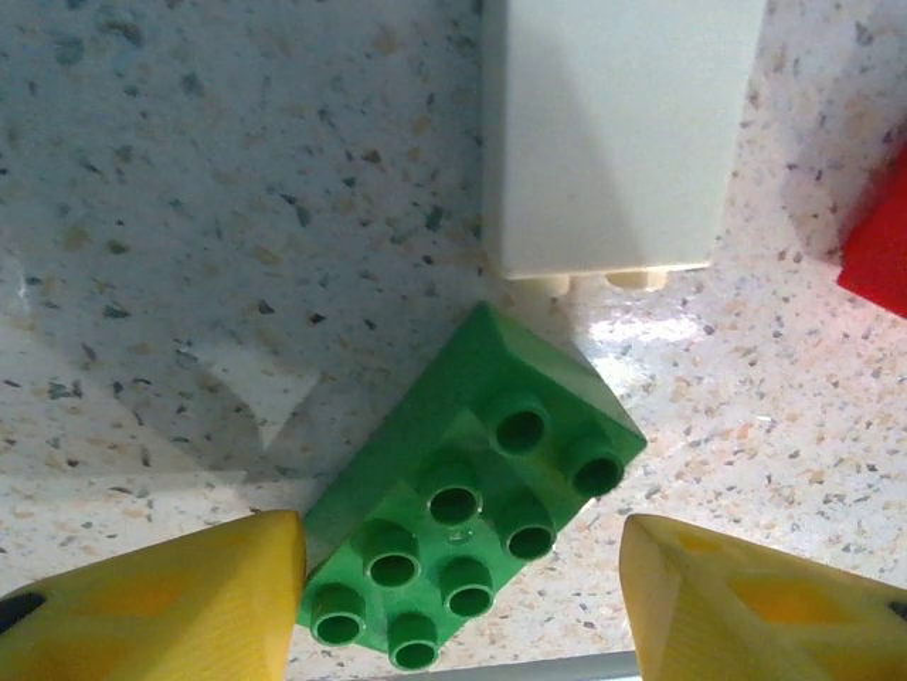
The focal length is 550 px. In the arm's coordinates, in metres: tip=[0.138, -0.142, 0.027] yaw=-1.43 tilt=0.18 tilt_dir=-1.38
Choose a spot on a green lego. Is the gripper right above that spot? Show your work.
Green lego: pixel (475, 511)
Where the gripper would land: (459, 534)
Offset right in the image ≈ 0.001 m
Offset up in the image ≈ 0.010 m
Image right, in the arm's axes = (cos(yaw), sin(yaw)) = (cos(-1.43), sin(-1.43)) = (0.140, -0.990)
Image up, in the arm's axes = (-sin(yaw), cos(yaw)) = (0.990, 0.140)
Move = offset right × image right + offset up × image up = 0.001 × (0.140, -0.990) + 0.010 × (0.990, 0.140) = (0.010, 0.000) m
Target = tip + move = (0.138, -0.142) + (0.010, 0.000) = (0.148, -0.142) m
Distance to move = √(0.010² + 0.000²) = 0.010 m
Lined up (within 0.02 m)? 0.010 < 0.02, so yes
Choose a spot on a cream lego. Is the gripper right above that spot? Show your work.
Cream lego: pixel (617, 135)
Where the gripper would land: (459, 534)
Offset right in the image ≈ 0.021 m
Offset up in the image ≈ 0.064 m
Image right, in the arm's axes = (cos(yaw), sin(yaw)) = (cos(-1.43), sin(-1.43)) = (0.140, -0.990)
Image up, in the arm's axes = (-sin(yaw), cos(yaw)) = (0.990, 0.140)
Move = offset right × image right + offset up × image up = 0.021 × (0.140, -0.990) + 0.064 × (0.990, 0.140) = (0.066, -0.012) m
Target = tip + move = (0.138, -0.142) + (0.066, -0.012) = (0.204, -0.154) m
Distance to move = √(0.066² + (-0.012)²) = 0.067 m
Lined up (within 0.02 m)? 0.067 ≥ 0.02, so no
